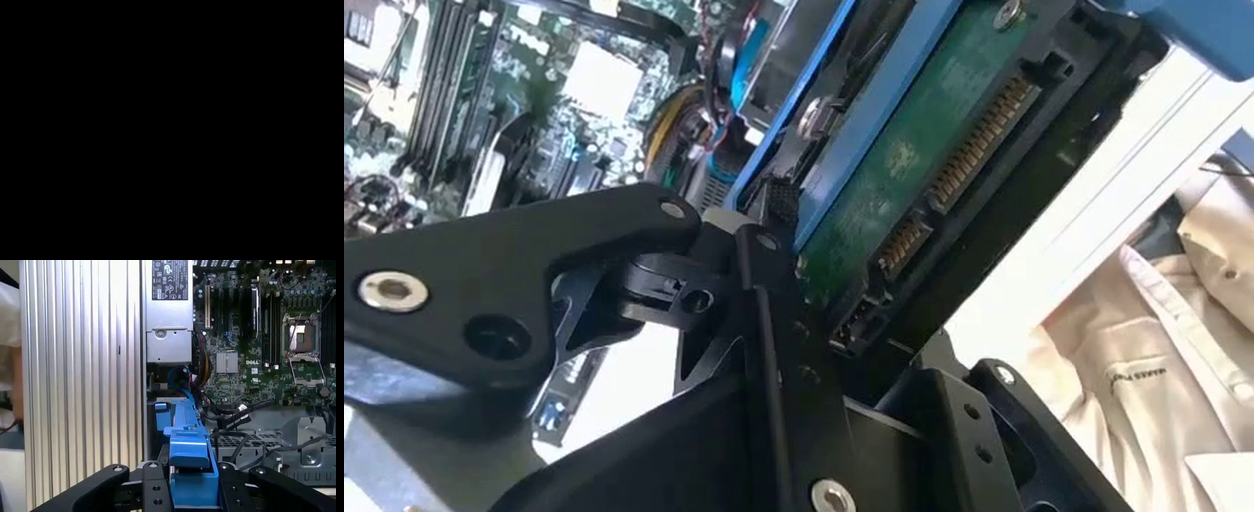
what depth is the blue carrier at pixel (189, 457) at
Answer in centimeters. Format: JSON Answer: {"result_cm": 10}
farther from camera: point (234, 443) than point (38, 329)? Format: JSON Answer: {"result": false}
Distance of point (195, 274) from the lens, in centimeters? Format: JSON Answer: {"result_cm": 42}
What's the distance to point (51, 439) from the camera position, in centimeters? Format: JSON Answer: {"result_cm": 46}
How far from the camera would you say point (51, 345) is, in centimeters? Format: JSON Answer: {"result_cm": 45}
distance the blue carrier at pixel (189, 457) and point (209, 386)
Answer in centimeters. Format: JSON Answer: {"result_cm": 34}
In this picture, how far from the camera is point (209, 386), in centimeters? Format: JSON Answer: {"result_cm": 43}
